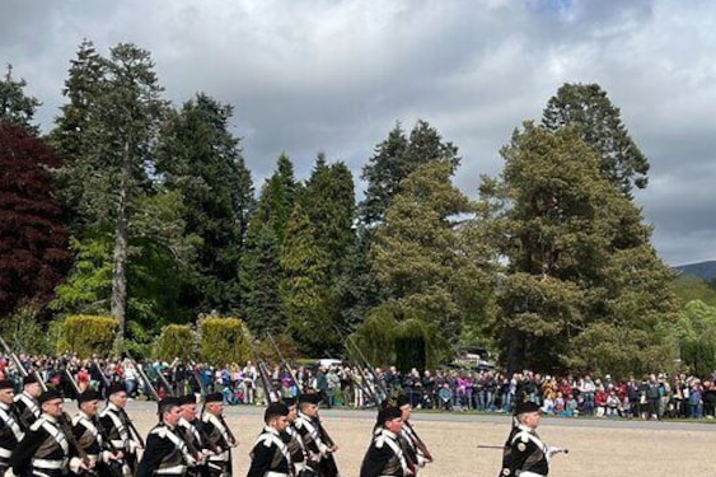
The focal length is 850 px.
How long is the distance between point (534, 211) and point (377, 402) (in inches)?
481

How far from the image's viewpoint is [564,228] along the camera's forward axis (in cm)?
3721

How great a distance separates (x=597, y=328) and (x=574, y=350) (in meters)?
1.50

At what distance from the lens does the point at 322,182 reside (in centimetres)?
6377

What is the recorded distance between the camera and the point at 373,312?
45.6 meters

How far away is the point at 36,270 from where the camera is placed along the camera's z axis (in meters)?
43.9

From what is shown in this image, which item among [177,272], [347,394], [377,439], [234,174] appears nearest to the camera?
[377,439]

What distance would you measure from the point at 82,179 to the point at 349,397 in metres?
19.1

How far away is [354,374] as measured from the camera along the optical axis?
111 ft

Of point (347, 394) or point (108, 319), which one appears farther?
point (108, 319)

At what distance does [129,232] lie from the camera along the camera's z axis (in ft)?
150

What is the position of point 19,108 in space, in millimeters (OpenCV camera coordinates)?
(-24074, -9203, 60887)

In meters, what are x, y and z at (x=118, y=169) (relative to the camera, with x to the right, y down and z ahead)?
(-12.59, -3.60, 44.87)

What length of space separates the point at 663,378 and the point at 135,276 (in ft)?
95.3

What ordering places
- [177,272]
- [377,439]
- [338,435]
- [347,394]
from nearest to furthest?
1. [377,439]
2. [338,435]
3. [347,394]
4. [177,272]

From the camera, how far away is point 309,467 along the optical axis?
1015 centimetres

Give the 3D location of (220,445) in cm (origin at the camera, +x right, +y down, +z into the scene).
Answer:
(-180, 272, 1100)

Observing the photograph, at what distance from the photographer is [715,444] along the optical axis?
2143cm

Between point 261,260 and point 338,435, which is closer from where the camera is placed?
point 338,435

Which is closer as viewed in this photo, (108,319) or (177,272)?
(108,319)

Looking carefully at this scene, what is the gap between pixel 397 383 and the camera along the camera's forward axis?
33.8 meters

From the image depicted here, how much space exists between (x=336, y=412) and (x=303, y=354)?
26134 mm

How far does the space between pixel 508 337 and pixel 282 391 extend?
1297 cm
